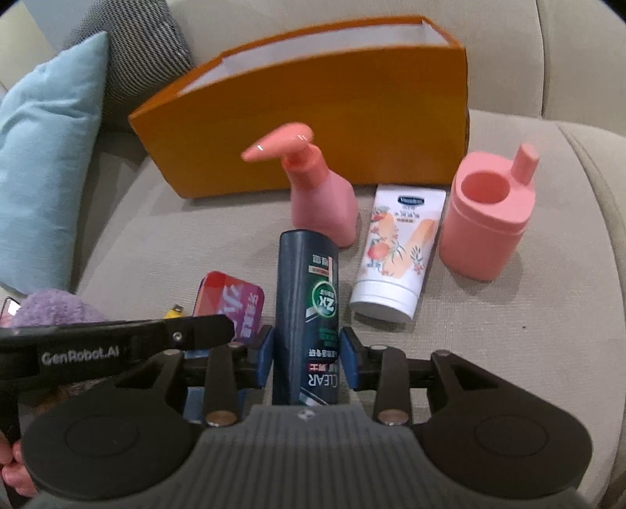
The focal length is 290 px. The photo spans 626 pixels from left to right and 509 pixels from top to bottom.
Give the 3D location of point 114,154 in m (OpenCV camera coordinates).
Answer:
(-0.397, -0.221, 0.473)

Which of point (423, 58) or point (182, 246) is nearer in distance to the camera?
point (423, 58)

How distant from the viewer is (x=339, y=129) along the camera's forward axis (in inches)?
7.98

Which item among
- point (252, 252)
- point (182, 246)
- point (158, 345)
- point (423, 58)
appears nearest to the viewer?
point (158, 345)

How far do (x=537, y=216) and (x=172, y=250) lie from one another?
35.3cm

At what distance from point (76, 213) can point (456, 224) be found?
1.651 feet

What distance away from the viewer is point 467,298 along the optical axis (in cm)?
17.9

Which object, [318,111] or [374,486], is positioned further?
[318,111]

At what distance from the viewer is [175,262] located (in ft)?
0.914

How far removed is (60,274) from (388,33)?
0.577 metres

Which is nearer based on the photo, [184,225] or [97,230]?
[184,225]

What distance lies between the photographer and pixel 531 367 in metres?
0.141

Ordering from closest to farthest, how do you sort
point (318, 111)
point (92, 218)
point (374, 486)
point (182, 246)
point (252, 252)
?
1. point (374, 486)
2. point (318, 111)
3. point (252, 252)
4. point (182, 246)
5. point (92, 218)

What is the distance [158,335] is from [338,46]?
15.18 inches

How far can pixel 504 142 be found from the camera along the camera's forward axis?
0.247 m

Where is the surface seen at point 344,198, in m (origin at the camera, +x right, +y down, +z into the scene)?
(0.024, -0.044, 0.196)

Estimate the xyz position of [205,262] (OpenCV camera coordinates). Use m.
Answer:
(-0.097, -0.001, 0.265)

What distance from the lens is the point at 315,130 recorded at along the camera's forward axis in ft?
0.681

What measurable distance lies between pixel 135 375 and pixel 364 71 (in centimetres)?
20.1

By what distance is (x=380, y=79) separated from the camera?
6.37 inches

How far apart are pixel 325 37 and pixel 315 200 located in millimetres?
280

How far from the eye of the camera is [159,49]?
1.026ft

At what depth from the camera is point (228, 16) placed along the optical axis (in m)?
0.309
